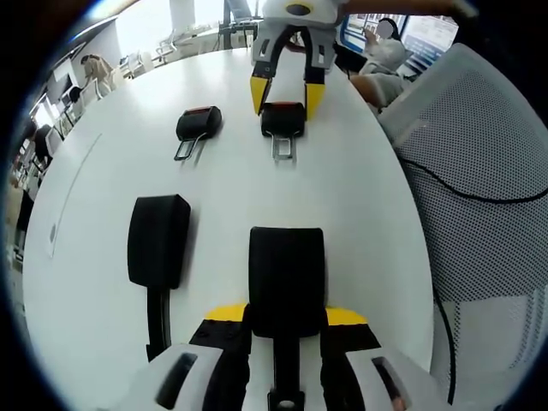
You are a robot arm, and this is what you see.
| distance camera to pixel (317, 73) | 0.157 m |
| closer to viewer pixel (189, 78) vs pixel (187, 246) | Pixel (187, 246) |
| pixel (428, 288) z distance from camera | 0.136 m |
| pixel (195, 253) depth (from camera) | 0.136 m |
| depth of pixel (195, 233) | 0.143 m |
